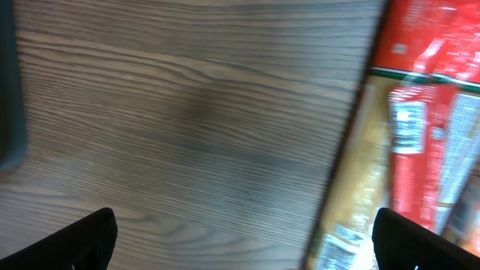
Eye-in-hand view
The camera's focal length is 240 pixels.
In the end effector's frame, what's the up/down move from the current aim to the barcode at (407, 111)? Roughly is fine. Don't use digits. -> Up two centimetres
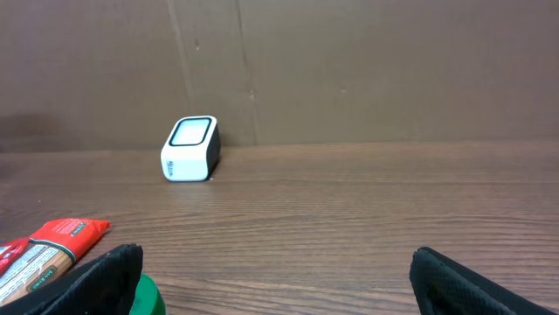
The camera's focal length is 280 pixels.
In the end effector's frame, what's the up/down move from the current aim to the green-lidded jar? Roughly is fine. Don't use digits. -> Down eleven centimetres
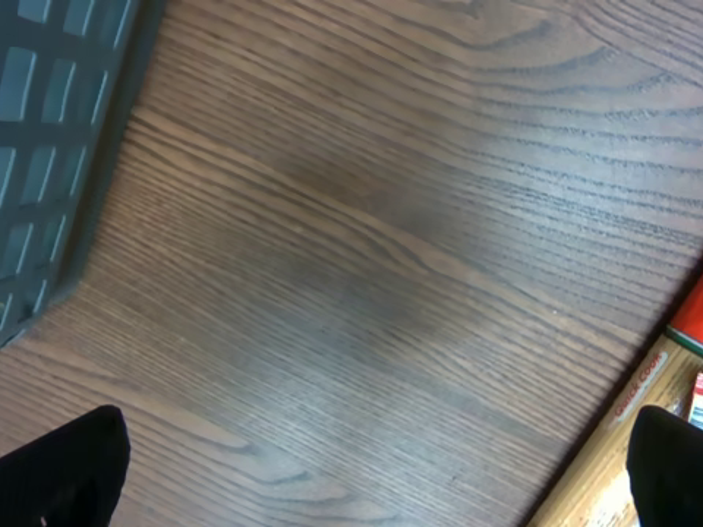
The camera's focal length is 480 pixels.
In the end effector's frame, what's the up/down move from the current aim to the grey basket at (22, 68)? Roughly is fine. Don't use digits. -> Up six centimetres
